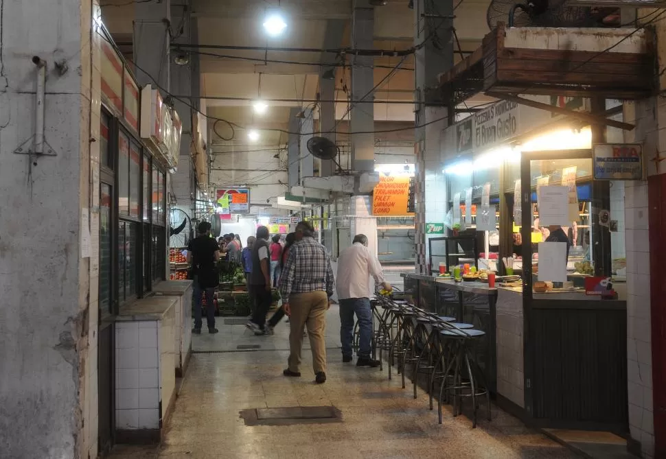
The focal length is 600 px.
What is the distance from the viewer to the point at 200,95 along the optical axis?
64.3 ft

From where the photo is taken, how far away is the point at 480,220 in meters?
9.16

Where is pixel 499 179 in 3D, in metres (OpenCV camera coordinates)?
(2.61, -0.78, 9.41)

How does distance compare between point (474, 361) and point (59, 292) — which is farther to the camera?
point (474, 361)

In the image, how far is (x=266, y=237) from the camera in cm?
1115

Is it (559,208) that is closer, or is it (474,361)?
(559,208)

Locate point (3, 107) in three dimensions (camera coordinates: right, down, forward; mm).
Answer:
(-2122, -788, 3873)

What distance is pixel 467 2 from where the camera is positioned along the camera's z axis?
49.7 feet

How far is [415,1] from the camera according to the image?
1156cm

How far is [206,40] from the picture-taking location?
60.0 ft

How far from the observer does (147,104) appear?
6297 mm

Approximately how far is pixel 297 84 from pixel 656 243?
784 inches

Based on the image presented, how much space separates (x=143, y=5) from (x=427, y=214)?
21.3ft

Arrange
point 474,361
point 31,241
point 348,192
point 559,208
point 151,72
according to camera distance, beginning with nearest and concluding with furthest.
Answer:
point 31,241 → point 559,208 → point 474,361 → point 151,72 → point 348,192

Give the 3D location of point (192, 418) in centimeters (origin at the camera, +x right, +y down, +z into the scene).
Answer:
(-136, 184, 584)

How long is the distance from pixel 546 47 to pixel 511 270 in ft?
10.9

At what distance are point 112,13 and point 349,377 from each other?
12.2 m

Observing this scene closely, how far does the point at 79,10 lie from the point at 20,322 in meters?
2.06

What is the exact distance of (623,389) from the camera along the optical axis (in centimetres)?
531

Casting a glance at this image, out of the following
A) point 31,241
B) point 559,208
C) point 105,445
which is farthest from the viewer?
point 559,208

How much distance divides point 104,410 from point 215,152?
85.4ft

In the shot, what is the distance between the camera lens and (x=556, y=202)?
5.54m
